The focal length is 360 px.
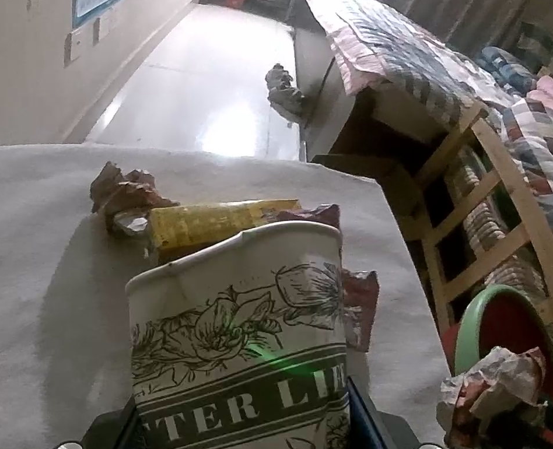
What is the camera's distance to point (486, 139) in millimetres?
732

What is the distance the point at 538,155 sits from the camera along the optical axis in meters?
0.70

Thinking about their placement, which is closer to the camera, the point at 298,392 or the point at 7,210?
the point at 298,392

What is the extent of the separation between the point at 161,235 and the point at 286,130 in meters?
1.18

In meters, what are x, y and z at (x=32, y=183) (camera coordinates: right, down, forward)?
(-0.243, -0.054, 0.303)

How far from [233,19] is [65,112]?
174.3 centimetres

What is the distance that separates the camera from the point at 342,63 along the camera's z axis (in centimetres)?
100.6

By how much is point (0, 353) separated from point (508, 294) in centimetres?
57.0

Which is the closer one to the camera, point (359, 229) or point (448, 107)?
point (359, 229)

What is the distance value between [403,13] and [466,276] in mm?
2623

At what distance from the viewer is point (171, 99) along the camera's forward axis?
127.4 cm

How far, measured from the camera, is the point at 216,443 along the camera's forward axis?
0.08m

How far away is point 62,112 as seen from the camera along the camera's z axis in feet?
2.64

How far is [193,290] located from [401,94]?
885 mm

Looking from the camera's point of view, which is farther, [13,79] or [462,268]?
[462,268]

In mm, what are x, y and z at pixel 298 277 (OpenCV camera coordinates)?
(6, 14, 92)

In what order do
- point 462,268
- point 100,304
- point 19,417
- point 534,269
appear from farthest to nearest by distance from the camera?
point 462,268 → point 534,269 → point 100,304 → point 19,417

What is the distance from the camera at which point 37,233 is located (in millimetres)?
272

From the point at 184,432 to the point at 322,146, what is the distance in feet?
3.35

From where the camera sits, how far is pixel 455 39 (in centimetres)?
254.1

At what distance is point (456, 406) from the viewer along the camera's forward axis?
6.39 inches

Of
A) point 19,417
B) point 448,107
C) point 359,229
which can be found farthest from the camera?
point 448,107

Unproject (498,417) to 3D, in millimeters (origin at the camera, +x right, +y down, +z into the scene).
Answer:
(120, 94, 142)
